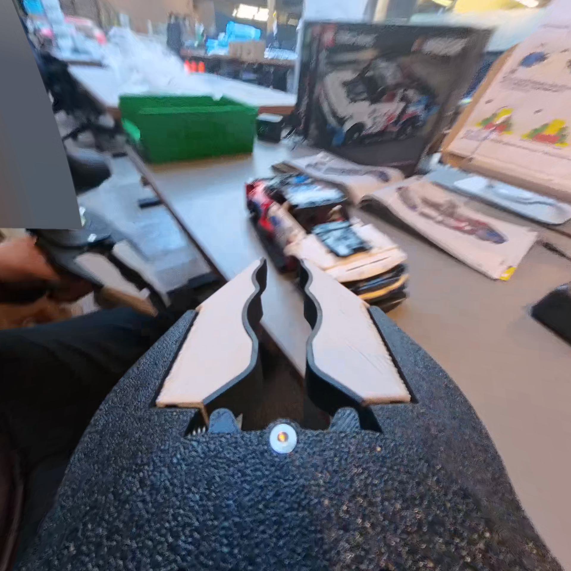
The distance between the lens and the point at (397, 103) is 519 mm.
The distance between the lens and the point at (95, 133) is 2694 mm.
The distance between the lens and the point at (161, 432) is 56 mm.
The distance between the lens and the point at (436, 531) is 40 mm.
